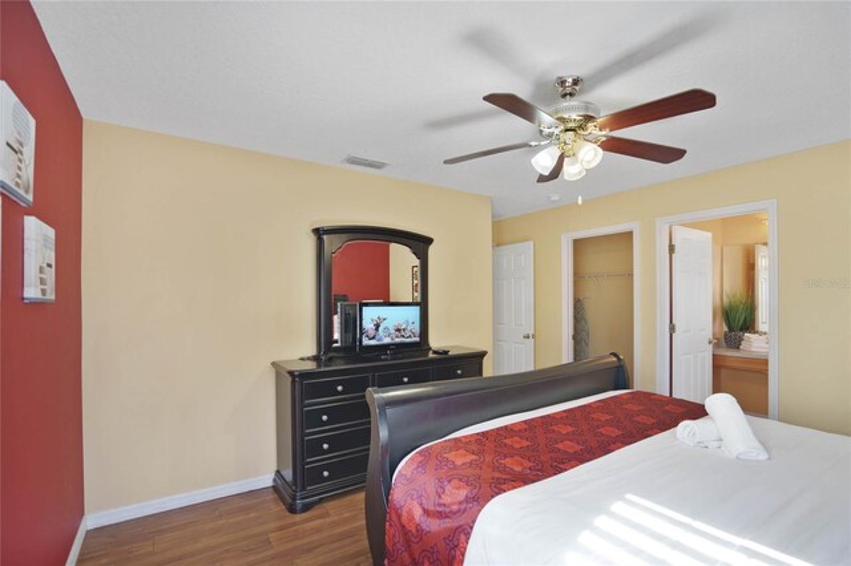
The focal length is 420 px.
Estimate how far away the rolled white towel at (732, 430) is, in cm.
172.6
